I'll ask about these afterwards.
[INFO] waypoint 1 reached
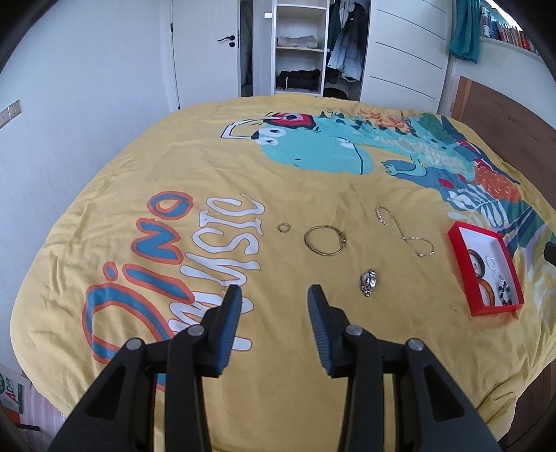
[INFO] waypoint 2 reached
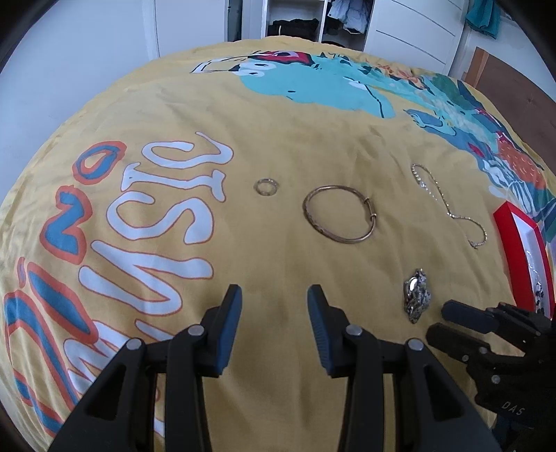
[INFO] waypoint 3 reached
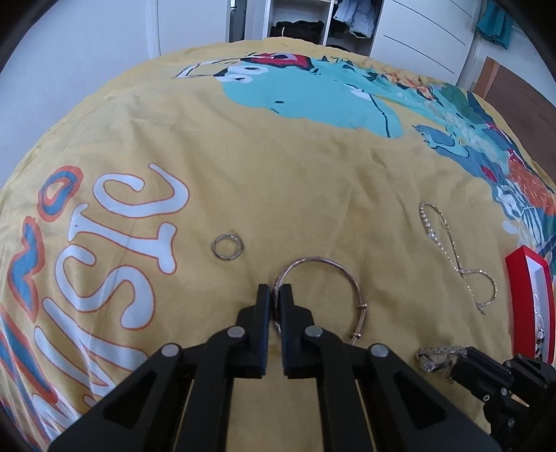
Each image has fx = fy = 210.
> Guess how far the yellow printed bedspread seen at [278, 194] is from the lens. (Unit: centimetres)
17.4 centimetres
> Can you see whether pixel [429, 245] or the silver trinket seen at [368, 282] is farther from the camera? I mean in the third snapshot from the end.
pixel [429, 245]
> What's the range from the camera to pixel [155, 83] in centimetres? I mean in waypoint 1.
144.8 centimetres
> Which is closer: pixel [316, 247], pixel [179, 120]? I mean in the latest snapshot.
pixel [316, 247]
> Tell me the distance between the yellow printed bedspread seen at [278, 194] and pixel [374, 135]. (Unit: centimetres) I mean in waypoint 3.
17.6 centimetres
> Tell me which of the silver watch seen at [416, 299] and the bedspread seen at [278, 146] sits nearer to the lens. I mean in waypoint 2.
the silver watch
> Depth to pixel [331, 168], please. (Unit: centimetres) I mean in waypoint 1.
49.8 centimetres
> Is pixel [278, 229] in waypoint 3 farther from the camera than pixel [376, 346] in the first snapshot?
yes
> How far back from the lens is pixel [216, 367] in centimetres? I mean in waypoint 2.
6.4 centimetres
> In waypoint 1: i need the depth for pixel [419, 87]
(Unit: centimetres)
108.3 centimetres
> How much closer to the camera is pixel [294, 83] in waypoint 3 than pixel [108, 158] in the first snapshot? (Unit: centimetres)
81.0 centimetres
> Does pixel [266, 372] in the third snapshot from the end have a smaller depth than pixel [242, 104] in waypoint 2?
yes
